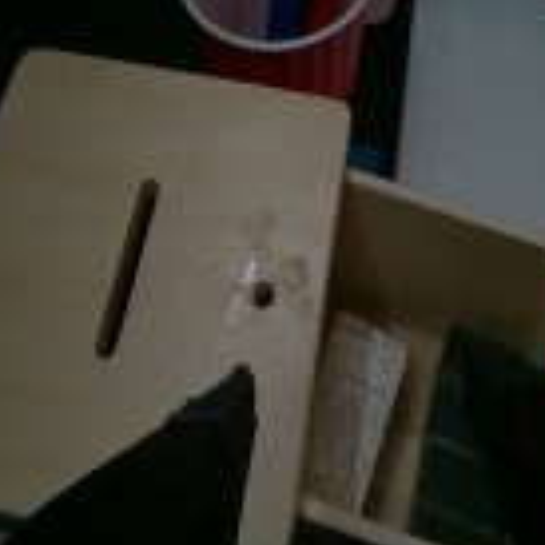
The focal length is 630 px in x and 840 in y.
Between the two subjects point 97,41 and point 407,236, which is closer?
point 407,236

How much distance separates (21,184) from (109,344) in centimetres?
6.5

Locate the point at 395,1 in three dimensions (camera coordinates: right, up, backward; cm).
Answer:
(8.7, 14.4, -43.5)

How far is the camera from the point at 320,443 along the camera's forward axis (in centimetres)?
27.7

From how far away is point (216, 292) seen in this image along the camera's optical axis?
0.777 feet

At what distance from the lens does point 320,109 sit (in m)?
0.269

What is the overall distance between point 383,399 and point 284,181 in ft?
0.296

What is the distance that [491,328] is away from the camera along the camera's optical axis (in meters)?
0.294

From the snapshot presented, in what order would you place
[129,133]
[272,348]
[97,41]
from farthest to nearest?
[97,41], [129,133], [272,348]

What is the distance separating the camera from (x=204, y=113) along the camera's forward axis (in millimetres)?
272

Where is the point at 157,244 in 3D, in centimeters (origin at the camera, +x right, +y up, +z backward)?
(-4.4, 0.8, -24.6)

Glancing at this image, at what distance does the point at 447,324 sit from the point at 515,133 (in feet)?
0.445

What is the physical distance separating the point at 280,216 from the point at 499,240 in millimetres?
94

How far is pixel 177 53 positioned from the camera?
1.421ft

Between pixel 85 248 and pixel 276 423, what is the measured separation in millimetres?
92

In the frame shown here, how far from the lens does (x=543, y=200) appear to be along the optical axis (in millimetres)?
366

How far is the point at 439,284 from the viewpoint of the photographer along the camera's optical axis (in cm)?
28.9

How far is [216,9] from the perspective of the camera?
1.115ft

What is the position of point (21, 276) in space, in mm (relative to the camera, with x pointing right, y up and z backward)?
(-93, -1, -245)

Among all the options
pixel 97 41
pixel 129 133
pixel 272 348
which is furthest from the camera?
pixel 97 41

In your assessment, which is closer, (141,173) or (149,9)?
(141,173)

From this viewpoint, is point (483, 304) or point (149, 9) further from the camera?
point (149, 9)

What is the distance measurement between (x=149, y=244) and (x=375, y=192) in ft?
0.311
